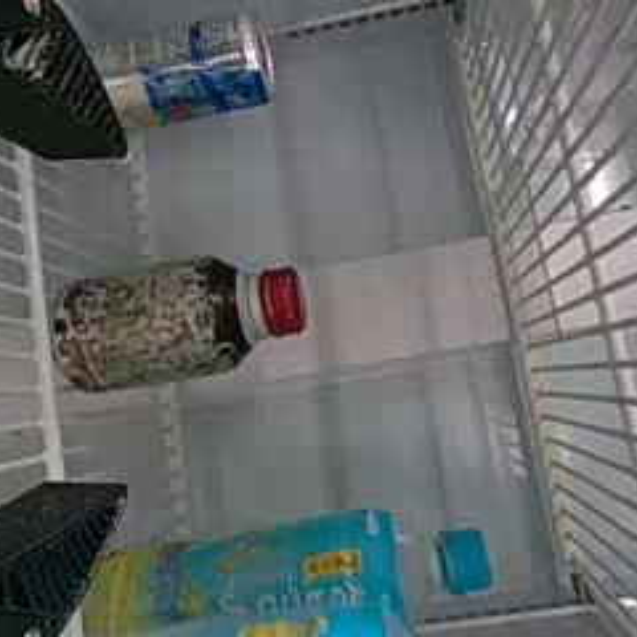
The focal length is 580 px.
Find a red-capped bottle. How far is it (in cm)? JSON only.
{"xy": [152, 325], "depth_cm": 29.1}
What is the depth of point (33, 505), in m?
0.146
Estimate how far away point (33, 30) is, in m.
0.128
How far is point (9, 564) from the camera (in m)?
0.116
